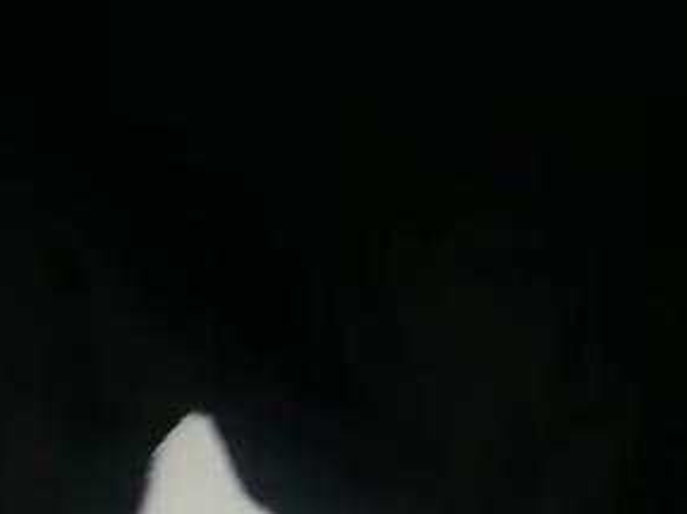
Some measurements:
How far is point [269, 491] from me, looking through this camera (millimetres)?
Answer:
Roughly 228 mm.
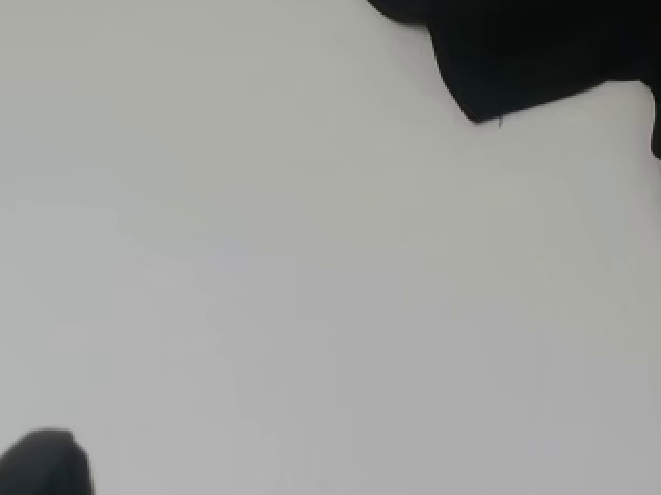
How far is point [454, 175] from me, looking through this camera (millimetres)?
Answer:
Roughly 433 mm.
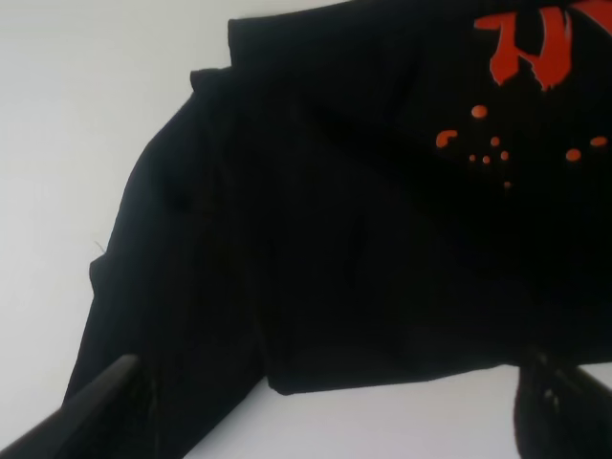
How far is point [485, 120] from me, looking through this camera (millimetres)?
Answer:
Roughly 230 mm.
